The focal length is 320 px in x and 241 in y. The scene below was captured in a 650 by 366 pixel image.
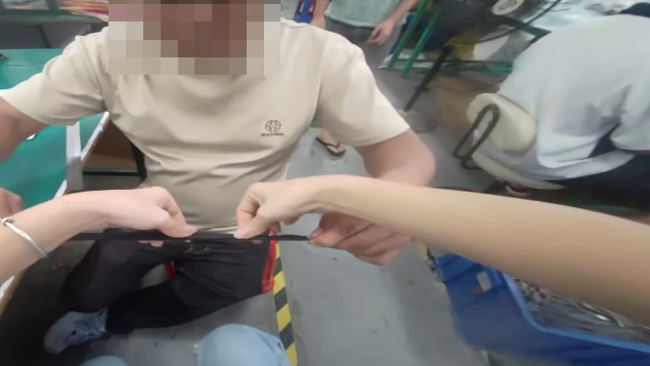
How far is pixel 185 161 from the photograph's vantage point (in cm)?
54.3

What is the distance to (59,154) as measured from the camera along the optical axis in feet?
1.87

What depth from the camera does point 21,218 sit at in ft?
0.54

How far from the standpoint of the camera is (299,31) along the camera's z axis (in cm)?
52.1

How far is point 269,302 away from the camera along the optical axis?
123.2 cm

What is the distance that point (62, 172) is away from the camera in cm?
52.8

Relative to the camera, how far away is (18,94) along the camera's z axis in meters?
0.37

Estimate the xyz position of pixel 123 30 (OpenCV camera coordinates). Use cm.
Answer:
(-27.9, -29.6, 39.4)

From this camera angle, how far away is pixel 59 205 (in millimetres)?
184

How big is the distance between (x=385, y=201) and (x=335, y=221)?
8.7 cm

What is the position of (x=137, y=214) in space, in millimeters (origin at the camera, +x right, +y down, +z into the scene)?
(-148, 35, 229)

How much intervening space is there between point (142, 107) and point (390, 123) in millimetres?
421

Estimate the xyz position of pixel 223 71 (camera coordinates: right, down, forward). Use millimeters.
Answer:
(-158, -241, 496)

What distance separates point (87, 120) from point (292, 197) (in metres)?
0.66

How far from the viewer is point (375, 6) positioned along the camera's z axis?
5.247 feet

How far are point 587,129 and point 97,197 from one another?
1.45 meters
